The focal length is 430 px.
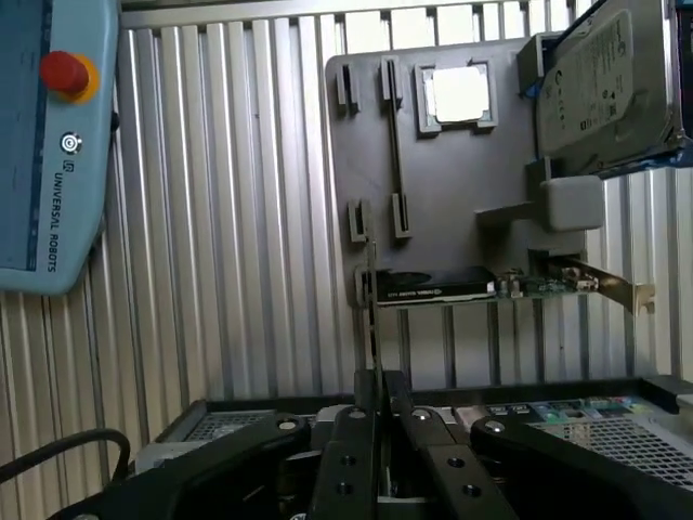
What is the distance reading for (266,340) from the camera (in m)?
0.374

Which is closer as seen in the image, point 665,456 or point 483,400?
point 665,456

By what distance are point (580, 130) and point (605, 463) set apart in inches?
10.56

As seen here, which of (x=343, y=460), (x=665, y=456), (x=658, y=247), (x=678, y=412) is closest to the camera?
(x=343, y=460)

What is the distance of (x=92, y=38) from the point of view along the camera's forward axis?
0.324 meters

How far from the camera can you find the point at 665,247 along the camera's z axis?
37.0 centimetres

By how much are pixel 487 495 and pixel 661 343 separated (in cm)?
39.5

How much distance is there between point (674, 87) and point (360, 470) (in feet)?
0.807

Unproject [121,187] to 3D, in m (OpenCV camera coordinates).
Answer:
(-0.196, -0.067, 0.370)

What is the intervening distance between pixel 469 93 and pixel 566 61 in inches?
2.86

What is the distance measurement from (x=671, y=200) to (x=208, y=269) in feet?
1.343

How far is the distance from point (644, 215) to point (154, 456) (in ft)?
1.381

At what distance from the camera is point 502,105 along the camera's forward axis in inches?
14.18

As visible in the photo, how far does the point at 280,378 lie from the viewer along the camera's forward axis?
1.233 ft

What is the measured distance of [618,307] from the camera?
1.227 feet

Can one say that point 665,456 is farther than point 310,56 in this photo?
No

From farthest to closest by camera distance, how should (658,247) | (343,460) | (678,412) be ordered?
1. (658,247)
2. (678,412)
3. (343,460)

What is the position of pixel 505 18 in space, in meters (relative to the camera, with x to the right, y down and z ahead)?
(0.138, -0.212, 0.364)

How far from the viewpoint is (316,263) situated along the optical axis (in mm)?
372

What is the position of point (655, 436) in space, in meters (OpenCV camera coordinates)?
(0.208, 0.115, 0.283)

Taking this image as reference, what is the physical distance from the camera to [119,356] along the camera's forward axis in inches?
14.71

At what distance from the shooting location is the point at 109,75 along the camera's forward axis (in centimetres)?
33.0

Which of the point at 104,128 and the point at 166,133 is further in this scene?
the point at 166,133
